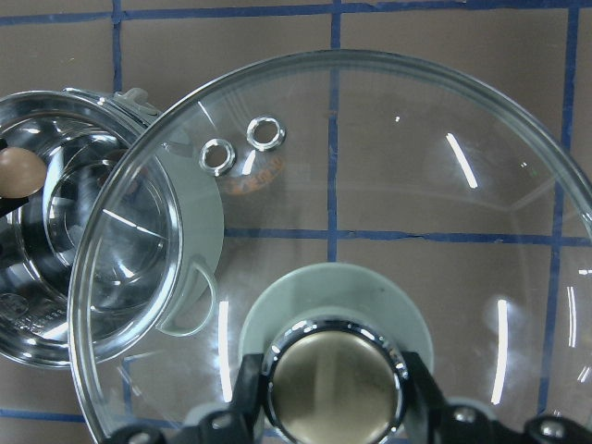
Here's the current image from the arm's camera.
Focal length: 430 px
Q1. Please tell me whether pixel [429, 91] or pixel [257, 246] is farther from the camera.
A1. pixel [257, 246]

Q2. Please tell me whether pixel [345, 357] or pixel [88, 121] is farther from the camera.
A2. pixel [88, 121]

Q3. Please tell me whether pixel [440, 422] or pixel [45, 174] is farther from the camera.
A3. pixel [45, 174]

